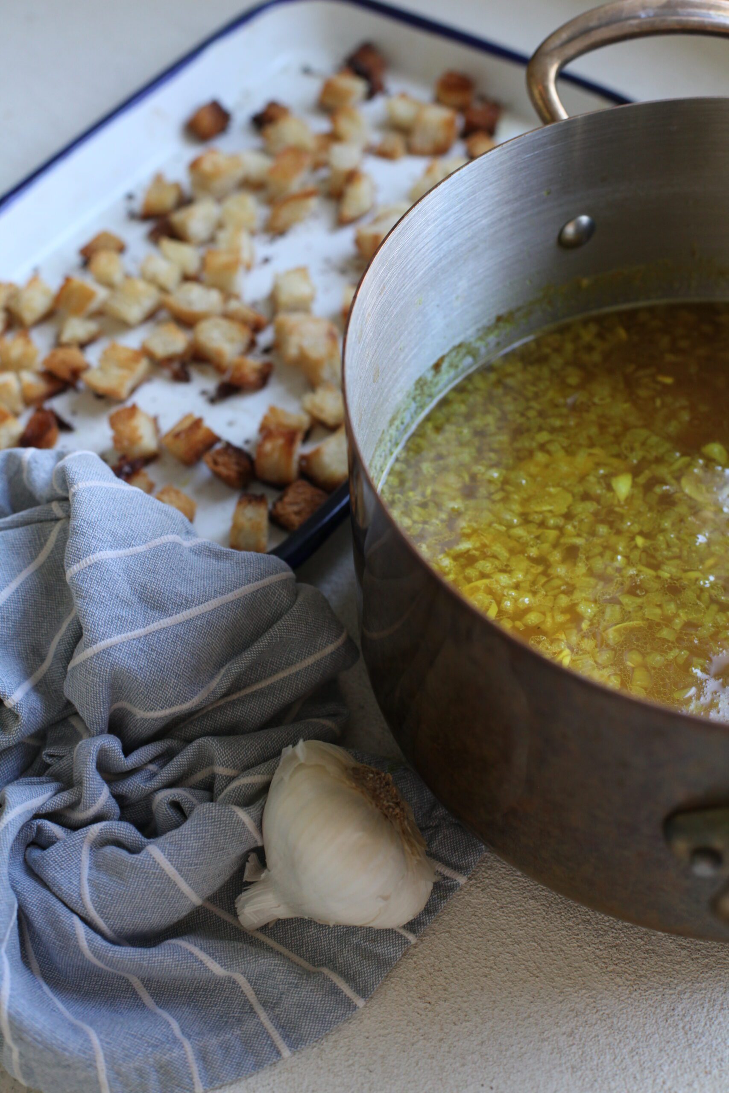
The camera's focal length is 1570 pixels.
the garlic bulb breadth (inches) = 2
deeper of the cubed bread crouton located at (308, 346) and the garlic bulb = cubed bread crouton
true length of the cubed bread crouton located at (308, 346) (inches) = 1
